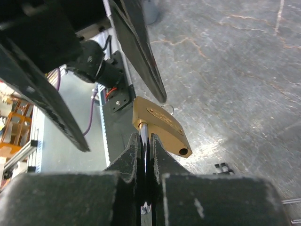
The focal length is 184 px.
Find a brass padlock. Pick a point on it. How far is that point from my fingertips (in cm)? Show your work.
Where the fingertips would meet: pixel (147, 139), depth ≈ 14.9 cm
Brass padlock: pixel (162, 126), depth ≈ 16.9 cm
Ahead = object depth - fingertip depth = 16.9 - 14.9 = 2.0 cm
Right of the fingertips ≈ 1.4 cm
Down from the fingertips ≈ -0.9 cm
Total distance = √(ahead² + right² + down²) = √(2.0² + 1.4² + (-0.9)²) = 2.6 cm
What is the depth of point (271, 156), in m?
0.250
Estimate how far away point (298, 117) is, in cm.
24.4
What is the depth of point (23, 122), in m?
2.353
